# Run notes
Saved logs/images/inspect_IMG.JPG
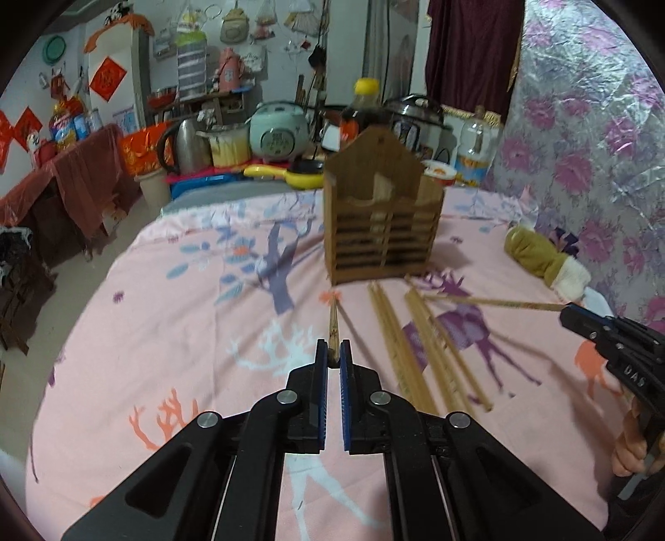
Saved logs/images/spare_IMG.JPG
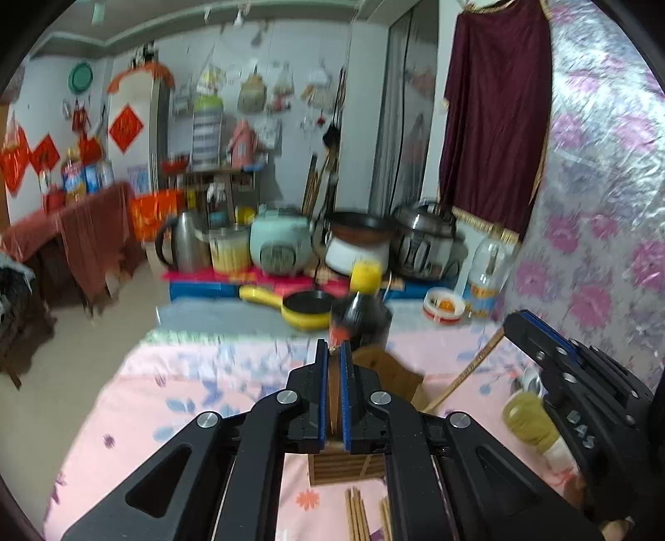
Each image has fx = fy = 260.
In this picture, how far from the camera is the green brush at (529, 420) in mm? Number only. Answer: 291
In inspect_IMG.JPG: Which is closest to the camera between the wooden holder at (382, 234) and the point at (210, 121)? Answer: wooden holder at (382, 234)
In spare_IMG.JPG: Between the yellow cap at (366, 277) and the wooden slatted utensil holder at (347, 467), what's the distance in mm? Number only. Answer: 231
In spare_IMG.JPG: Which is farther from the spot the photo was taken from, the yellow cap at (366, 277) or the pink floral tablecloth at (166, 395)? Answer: pink floral tablecloth
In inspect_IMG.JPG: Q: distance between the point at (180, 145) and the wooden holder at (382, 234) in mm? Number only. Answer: 867
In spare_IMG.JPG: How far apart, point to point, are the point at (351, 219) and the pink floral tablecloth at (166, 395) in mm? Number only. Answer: 799
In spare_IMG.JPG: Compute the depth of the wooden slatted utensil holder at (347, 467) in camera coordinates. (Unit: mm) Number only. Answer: 251
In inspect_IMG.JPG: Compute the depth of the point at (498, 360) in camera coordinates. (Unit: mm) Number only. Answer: 242
